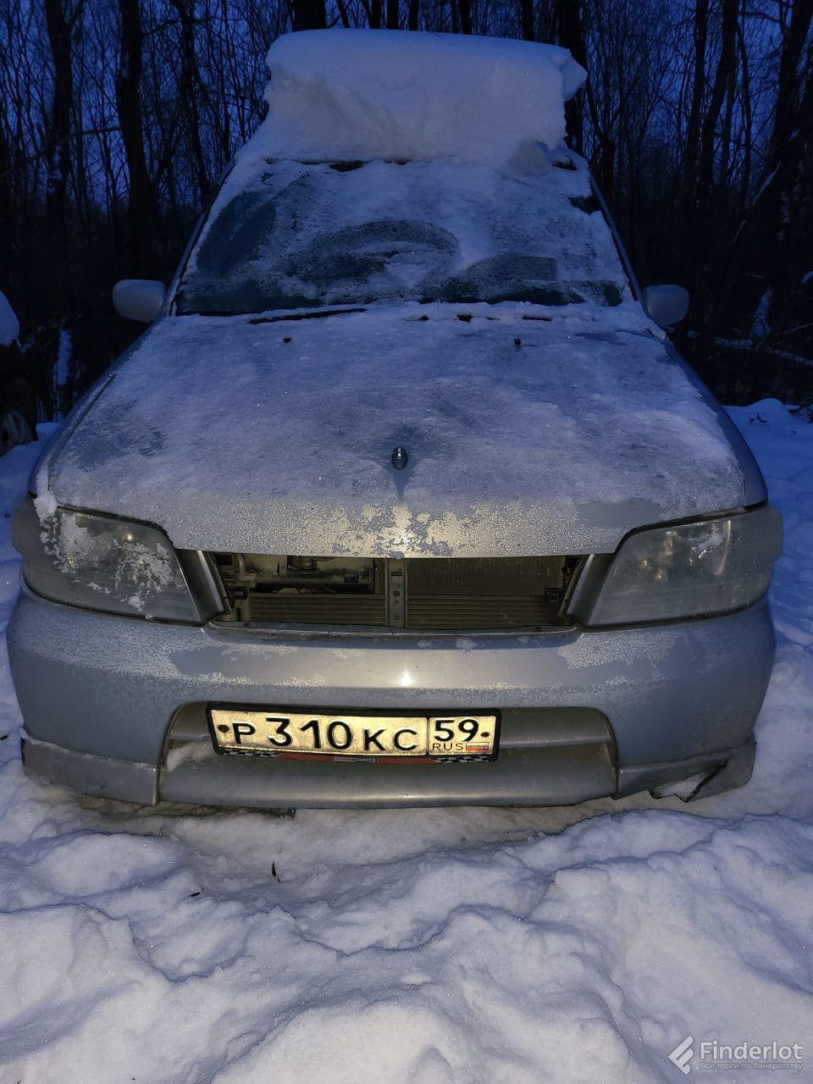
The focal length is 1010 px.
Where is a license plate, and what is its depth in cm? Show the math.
Position in the image: (355, 735)
Edge pixels: (212, 731), (495, 739)
Size in pixels = √((495 - 212)² + (739 - 731)²) = 283 px
Physical size ≈ 54.0 cm
Distance = focal length × physical size / size in pixels = 1010 × 54.0 / 283 = 192.7 cm
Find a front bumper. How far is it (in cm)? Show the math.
Position in the image: (534, 685)
Edge pixels: (19, 701), (757, 707)
Size in pixels = √((757 - 19)² + (707 - 701)²) = 738 px
Physical size ≈ 141.6 cm
Distance = focal length × physical size / size in pixels = 1010 × 141.6 / 738 = 193.8 cm
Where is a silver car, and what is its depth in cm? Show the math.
Position in the image: (394, 511)
Edge pixels: (25, 560), (757, 467)
Size in pixels = √((757 - 25)² + (560 - 467)²) = 738 px
Physical size ≈ 144.9 cm
Distance = focal length × physical size / size in pixels = 1010 × 144.9 / 738 = 198.3 cm
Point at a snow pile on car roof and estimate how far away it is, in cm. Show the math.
Position in the image: (411, 97)
Edge pixels: (268, 101), (580, 85)
Size in pixels = √((580 - 268)² + (101 - 85)²) = 312 px
Physical size ≈ 96.6 cm
Distance = focal length × physical size / size in pixels = 1010 × 96.6 / 312 = 312.7 cm
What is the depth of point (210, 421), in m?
2.11
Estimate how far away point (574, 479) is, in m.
1.93
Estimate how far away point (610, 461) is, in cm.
197.6
